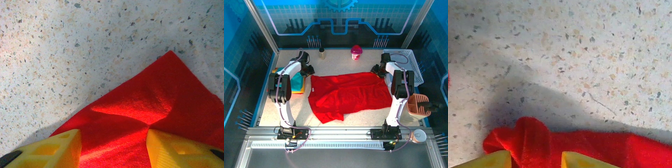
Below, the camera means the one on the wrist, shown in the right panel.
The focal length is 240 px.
gripper pushed 6 cm where it points... still short of the red cloth at (531, 138)? (yes/no)
=> no
Are you pointing at the red cloth at (531, 138) closely enough that the miss is under 2 cm? (yes/no)
=> yes
